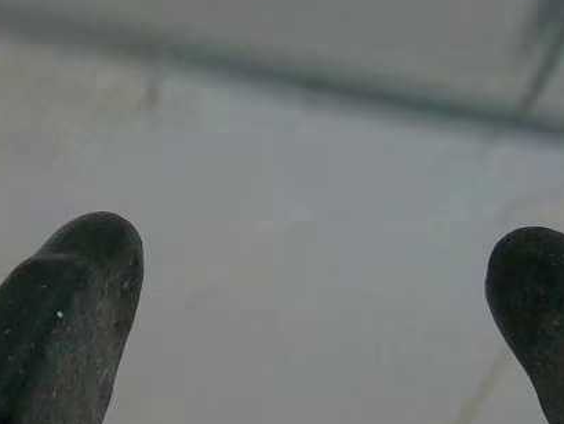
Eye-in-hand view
Tell me how far into the scene the surface at (508, 177) sits, measured from the camera. Measure in mm. No need to be exact. Leave out the unit.
249
Please determine how far apart the surface at (375, 107) and the surface at (444, 108) are. Measure in mm. No need to be exact. Leave out the unit.
29
Would you say the surface at (444, 108) lies more than 170 mm from where the camera is?
yes
From where this photo was taken, how far away is the surface at (335, 274)? Measure in mm. No need to be exact. Leave out the unit.
275
distance from camera to the surface at (375, 107)? Measure in mm. No need to be exact. Leave out the unit.
227
If I'm looking through this camera, how far away is the surface at (542, 127)? Measure in mm. No need to be exact. Leave out the unit.
235
Guess how far the surface at (182, 57) is from the lens. Measure in mm. No need to be exact. Leave out the unit.
214
How far does the surface at (516, 173) lie from the point of view of this shot? Measure in mm. No need to be exact. Leave out the unit.
248
